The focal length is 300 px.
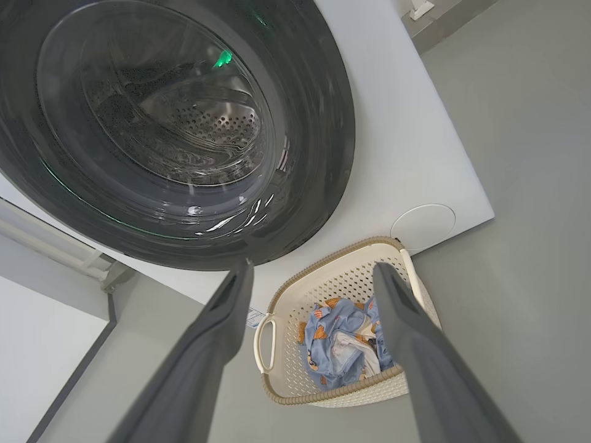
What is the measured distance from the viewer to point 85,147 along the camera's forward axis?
423 millimetres

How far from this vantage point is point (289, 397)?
1.360 feet

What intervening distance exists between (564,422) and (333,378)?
0.893 feet

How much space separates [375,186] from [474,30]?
2.498 feet

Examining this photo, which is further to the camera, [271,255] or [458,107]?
[458,107]

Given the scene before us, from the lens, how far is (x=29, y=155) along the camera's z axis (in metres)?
0.39

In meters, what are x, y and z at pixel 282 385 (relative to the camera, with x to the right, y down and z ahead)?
(-0.019, 0.256, 0.470)

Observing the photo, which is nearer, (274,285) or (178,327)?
(274,285)

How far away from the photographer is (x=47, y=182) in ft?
1.39

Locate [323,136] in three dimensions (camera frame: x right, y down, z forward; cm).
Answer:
(3.3, -9.6, 34.2)

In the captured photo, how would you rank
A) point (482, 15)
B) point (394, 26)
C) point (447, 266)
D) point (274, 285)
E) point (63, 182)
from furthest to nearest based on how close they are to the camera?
point (482, 15)
point (274, 285)
point (447, 266)
point (63, 182)
point (394, 26)

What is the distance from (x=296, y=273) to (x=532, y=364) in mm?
363

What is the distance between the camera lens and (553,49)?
0.59 meters

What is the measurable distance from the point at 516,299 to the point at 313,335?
291 mm

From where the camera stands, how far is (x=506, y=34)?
0.73 m

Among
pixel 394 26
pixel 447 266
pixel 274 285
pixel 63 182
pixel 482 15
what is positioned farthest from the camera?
pixel 482 15

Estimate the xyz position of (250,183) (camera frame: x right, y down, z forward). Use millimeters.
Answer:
(-66, -57, 460)

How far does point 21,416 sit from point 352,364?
5.709 ft

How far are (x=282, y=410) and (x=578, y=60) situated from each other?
0.87 meters

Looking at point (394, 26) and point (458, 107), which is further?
point (458, 107)

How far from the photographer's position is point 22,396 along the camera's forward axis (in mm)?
1316

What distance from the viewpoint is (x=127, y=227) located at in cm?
48.4

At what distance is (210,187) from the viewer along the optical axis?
48.3cm
